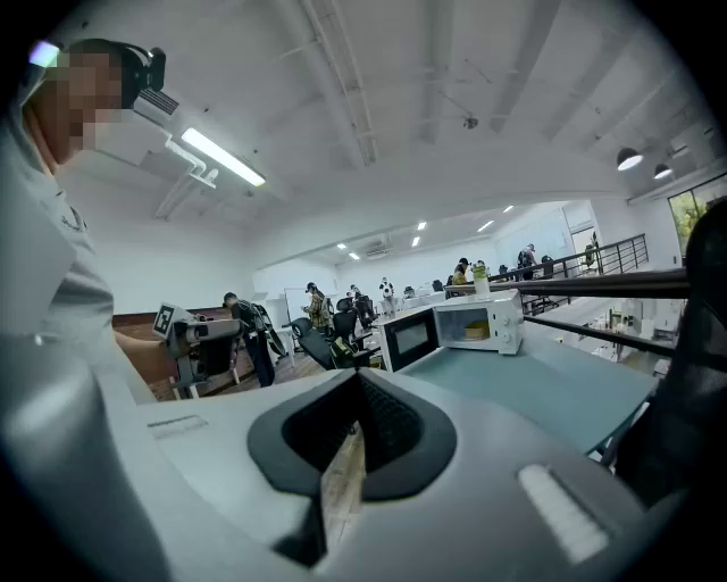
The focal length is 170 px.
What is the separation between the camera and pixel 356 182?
9.338 feet

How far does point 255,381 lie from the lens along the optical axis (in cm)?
263.5

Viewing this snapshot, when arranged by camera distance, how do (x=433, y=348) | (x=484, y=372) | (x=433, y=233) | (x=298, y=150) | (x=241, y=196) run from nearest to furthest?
(x=484, y=372) < (x=433, y=348) < (x=298, y=150) < (x=241, y=196) < (x=433, y=233)

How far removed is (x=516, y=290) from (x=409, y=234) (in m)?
4.840

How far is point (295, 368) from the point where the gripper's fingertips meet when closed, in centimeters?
367.9

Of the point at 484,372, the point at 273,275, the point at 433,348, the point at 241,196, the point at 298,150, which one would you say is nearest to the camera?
the point at 484,372

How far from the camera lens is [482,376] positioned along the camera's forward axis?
21.29 inches

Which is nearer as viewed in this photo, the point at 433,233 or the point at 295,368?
the point at 295,368

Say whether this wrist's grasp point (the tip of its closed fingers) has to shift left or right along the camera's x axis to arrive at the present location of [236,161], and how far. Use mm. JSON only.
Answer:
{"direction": "left", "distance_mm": 1365}

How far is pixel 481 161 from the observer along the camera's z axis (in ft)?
7.831

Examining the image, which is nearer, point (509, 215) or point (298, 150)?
point (298, 150)

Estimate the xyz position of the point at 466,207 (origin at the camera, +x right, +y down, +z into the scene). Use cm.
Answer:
(182.3, -134.3, 253.2)

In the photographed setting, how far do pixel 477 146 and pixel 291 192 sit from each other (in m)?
3.769

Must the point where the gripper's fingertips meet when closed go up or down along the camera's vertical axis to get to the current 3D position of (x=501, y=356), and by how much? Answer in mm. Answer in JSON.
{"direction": "down", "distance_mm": 268}

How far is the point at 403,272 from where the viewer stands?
563.8 cm

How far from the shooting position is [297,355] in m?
4.127

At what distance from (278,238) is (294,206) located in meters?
0.708

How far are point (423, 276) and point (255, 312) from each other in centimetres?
492.5

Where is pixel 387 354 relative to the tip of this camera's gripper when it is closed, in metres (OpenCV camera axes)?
(0.136, 0.266, 0.657)

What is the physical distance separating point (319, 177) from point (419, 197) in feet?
6.187

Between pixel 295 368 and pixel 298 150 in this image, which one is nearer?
pixel 298 150

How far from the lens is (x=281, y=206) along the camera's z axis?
3180 mm

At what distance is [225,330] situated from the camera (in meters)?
0.245

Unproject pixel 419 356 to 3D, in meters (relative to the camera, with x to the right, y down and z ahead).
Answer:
(0.317, 0.377, 0.850)

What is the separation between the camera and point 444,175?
8.343ft

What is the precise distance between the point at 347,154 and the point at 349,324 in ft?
9.172

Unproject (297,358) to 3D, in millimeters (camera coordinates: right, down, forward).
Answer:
(-1516, 1756, 3814)
